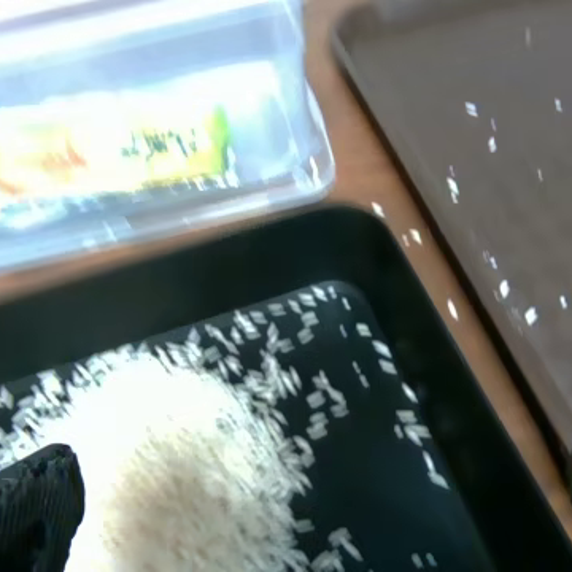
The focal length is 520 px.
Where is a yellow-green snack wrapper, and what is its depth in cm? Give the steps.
Pixel: (99, 145)
Endpoints: (88, 100), (97, 192)
Apparent size = sqrt((97 - 88)^2 + (192 - 100)^2) = 92 px
True size ≈ 4.6 cm
Distance from the camera = focal length * true size / apparent size = 520 * 4.6 / 92 = 26.0 cm
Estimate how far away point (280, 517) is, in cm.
17.1
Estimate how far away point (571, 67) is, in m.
0.314
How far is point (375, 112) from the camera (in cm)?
29.5
